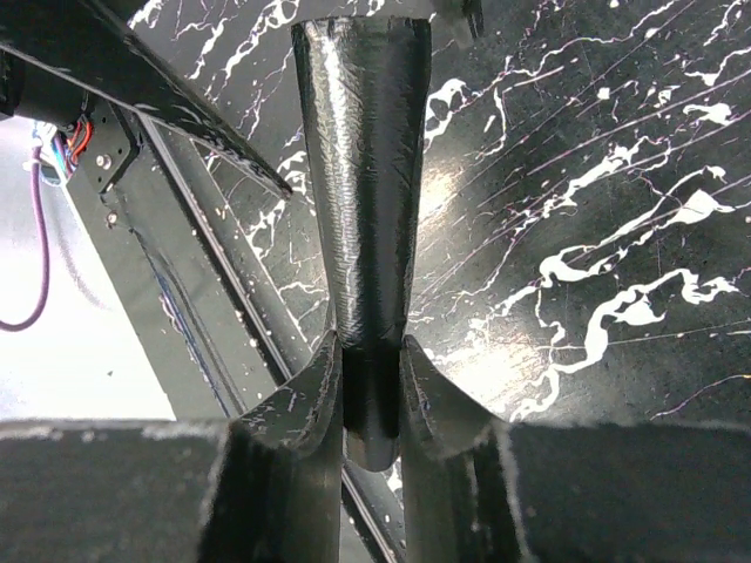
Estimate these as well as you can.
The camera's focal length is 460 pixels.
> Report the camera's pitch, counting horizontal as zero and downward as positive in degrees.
63
